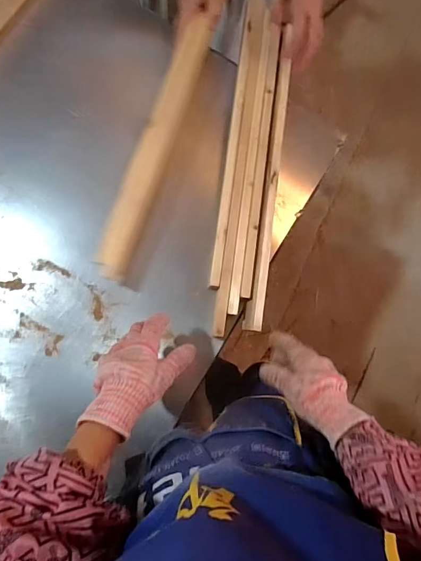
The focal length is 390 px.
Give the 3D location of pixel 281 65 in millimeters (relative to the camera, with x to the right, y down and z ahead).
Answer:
(112, -340, 629)

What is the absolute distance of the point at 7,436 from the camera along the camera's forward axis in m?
0.56

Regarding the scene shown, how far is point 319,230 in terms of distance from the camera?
134.6 cm

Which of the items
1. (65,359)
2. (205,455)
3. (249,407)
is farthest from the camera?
(65,359)

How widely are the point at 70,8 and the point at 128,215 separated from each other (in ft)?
1.26

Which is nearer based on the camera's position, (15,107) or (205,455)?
(205,455)

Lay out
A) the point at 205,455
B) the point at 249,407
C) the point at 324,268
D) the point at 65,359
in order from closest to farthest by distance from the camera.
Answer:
the point at 205,455
the point at 249,407
the point at 65,359
the point at 324,268

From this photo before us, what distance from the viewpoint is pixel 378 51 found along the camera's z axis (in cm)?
156.7

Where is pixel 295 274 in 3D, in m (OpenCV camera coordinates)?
(0.280, -0.018, 1.291)

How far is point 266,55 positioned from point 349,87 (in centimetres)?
102.6

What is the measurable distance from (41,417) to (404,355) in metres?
1.19

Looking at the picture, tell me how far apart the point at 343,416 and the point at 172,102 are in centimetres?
48.6

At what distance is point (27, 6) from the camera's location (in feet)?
2.10

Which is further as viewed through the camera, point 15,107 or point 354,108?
point 354,108

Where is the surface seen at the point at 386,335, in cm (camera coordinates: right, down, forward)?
(59.5, 18.7, 131.5)

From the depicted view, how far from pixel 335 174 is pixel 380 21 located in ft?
2.37

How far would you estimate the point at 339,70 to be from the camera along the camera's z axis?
60.14 inches

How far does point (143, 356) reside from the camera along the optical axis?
1.427 ft

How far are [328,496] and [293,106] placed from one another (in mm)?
1310

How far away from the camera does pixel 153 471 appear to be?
43.5 cm

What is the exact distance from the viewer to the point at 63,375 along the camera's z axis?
580mm

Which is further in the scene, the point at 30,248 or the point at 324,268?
the point at 324,268

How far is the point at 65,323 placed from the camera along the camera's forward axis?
1.946ft
